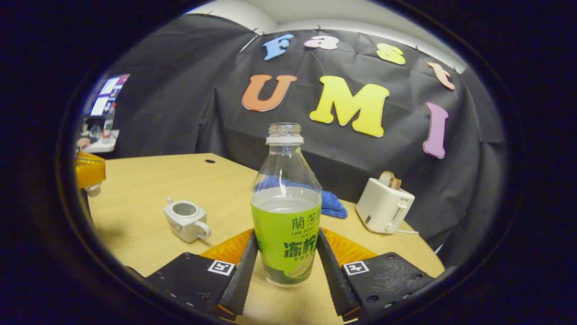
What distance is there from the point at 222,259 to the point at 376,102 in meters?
0.800

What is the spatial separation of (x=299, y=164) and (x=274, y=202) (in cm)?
3.9

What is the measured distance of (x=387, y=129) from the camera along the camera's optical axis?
0.537 meters

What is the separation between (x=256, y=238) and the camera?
0.388ft

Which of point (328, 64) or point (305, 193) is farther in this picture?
point (328, 64)

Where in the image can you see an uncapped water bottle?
(287,212)

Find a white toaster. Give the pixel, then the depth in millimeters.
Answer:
(383, 205), 353 millimeters

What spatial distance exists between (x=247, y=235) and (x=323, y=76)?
86.2 cm

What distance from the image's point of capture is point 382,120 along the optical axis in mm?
545

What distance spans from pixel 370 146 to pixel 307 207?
59.7 cm

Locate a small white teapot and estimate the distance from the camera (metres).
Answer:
(186,220), 0.164 metres

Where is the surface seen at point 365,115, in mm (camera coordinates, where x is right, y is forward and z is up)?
(359, 576, 270)

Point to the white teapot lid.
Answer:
(93, 189)

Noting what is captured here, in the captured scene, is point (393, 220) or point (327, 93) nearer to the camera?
point (393, 220)

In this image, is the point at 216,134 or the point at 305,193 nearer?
the point at 305,193

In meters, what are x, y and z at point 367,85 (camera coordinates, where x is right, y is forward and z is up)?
(0.405, 0.566, 0.474)

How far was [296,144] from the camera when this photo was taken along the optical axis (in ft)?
0.375

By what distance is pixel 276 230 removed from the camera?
3.96 inches

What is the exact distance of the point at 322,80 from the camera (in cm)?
64.9

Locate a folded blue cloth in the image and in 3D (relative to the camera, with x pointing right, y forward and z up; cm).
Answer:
(334, 203), at (15.7, 47.9, -15.3)

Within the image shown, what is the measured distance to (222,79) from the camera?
0.864 metres

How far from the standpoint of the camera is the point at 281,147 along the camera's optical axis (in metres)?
0.114
